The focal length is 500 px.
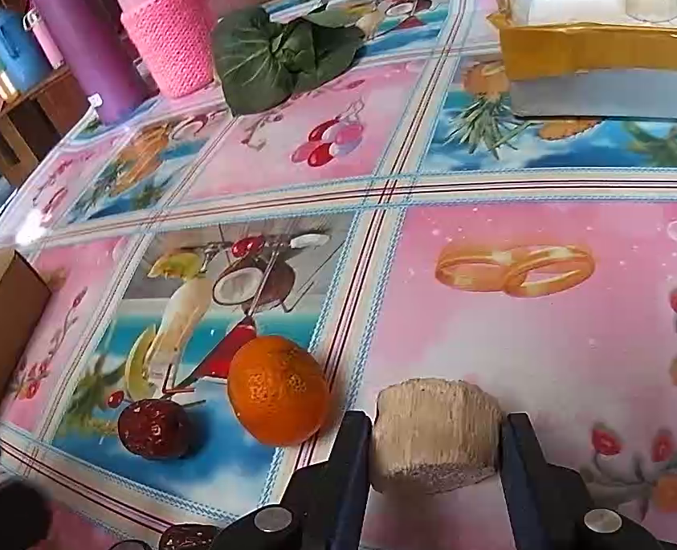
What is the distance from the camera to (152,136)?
1.269 feet

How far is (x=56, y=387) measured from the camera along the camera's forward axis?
0.709 ft

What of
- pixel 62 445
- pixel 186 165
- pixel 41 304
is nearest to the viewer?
pixel 62 445

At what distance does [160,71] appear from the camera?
16.07 inches

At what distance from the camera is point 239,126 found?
12.69 inches

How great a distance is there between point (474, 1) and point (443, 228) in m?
0.264

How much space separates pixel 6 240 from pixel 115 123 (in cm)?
16.6

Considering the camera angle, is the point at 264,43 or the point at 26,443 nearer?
the point at 26,443

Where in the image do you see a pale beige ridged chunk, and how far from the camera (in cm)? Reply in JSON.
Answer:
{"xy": [434, 447], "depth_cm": 10.2}

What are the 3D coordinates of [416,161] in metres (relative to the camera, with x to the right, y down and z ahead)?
(0.034, -0.051, 0.217)

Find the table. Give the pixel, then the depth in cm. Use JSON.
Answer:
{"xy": [598, 193], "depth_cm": 16.6}

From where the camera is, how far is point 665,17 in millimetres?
238

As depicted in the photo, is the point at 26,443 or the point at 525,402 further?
the point at 26,443

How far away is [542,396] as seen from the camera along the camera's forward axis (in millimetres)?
125

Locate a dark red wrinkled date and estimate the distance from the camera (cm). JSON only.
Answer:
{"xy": [152, 428], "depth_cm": 15.1}

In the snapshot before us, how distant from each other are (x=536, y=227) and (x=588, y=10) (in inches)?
8.71

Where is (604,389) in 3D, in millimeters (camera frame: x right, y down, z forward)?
(72, 31, 119)

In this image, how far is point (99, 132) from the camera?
1.586 feet

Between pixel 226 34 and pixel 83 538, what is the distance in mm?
312

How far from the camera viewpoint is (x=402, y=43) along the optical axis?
32.5 cm
